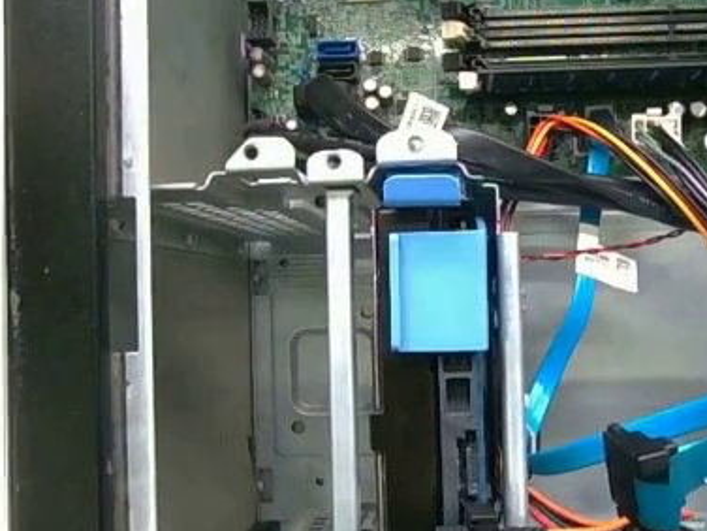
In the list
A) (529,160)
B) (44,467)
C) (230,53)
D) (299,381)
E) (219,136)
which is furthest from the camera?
(299,381)

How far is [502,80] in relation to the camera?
0.28 metres

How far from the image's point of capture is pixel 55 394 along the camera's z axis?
0.15 m

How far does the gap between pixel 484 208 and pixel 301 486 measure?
189 mm

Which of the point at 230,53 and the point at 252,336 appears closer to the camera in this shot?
the point at 230,53

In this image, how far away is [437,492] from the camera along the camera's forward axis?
0.534 feet

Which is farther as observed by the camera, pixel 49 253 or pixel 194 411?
pixel 194 411

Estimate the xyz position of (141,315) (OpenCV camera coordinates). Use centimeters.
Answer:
(-4.3, 1.0, 15.9)

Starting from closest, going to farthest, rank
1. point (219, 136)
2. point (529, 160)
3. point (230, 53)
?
point (529, 160)
point (219, 136)
point (230, 53)

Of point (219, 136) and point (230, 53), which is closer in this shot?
point (219, 136)

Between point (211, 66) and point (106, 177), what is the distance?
121 mm

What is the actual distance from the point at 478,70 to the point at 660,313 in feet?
0.42

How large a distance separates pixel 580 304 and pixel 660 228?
0.141 feet

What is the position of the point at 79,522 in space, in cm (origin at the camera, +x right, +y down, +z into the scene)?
(-5.3, 5.1, 15.2)

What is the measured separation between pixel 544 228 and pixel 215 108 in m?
0.14

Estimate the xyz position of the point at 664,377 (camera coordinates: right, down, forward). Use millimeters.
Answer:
(131, 47, 302)

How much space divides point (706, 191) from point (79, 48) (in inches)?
7.42

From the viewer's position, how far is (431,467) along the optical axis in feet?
0.53

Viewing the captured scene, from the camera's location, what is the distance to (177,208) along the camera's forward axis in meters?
0.21

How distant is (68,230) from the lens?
0.507 feet

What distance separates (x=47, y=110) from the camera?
0.16 meters

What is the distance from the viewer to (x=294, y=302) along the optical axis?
322 millimetres

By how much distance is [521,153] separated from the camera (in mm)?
228
